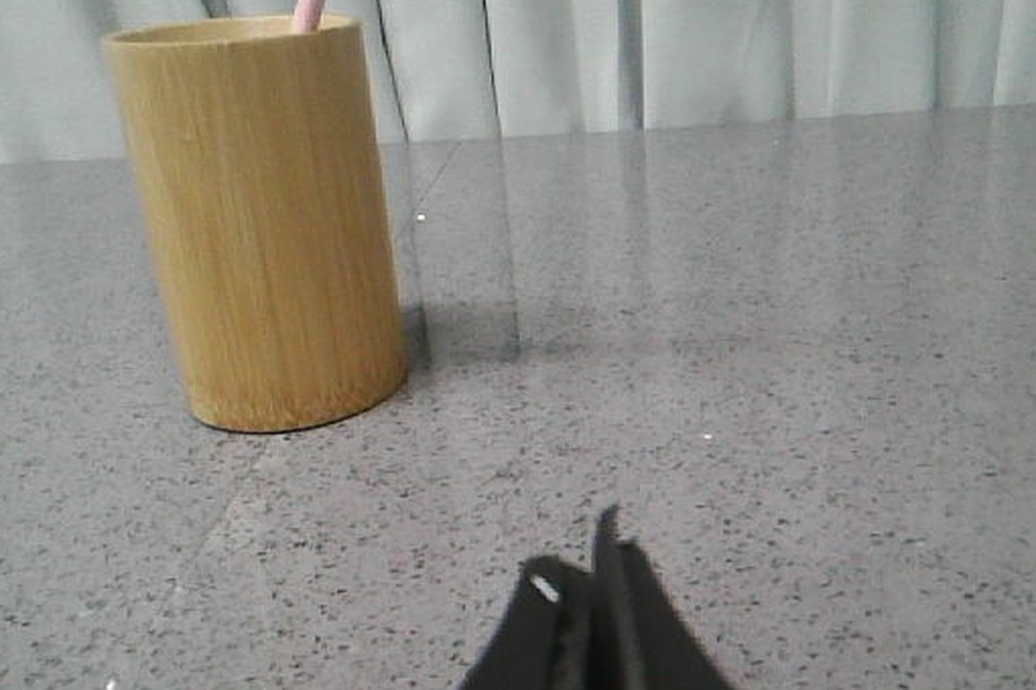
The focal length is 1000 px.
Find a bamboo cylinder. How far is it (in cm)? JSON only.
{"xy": [246, 114], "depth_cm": 30.2}
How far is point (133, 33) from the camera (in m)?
0.337
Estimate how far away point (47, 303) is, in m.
0.488
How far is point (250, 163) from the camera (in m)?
0.308
